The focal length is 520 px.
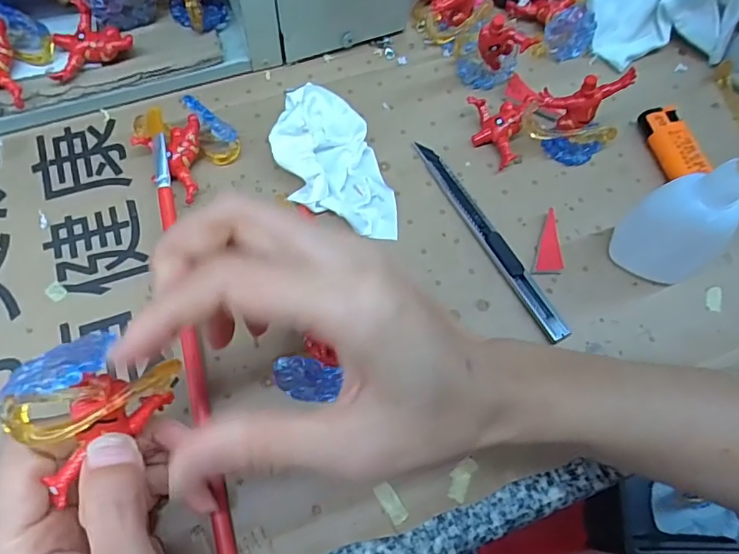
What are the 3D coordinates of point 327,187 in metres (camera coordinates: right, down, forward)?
(-0.023, -0.049, 0.288)

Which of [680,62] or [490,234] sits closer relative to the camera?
[490,234]

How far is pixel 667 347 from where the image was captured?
0.882 feet

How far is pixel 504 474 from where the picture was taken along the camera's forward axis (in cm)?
24.5

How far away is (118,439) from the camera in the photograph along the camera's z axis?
0.177 m

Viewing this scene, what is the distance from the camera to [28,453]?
0.172 meters

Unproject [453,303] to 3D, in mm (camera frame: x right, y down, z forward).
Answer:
(45, 14, 275)

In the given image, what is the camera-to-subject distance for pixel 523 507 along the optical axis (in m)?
0.245

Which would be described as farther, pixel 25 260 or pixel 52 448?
pixel 25 260

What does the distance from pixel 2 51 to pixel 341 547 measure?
1.039ft

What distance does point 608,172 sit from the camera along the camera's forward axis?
0.318 meters

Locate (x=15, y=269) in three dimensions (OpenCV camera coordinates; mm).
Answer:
(-185, -4, 272)

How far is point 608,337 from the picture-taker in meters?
0.271

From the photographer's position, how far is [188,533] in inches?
8.89

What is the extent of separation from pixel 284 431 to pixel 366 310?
46 mm

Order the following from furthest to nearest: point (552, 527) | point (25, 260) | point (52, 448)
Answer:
point (552, 527) → point (25, 260) → point (52, 448)

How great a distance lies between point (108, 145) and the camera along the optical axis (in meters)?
0.306

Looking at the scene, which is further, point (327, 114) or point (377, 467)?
point (327, 114)

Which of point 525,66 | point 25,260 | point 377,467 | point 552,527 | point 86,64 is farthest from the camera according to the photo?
point 552,527

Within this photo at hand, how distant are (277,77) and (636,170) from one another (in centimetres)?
23.2

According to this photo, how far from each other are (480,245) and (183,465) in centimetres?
19.3

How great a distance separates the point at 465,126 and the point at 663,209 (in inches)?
4.90
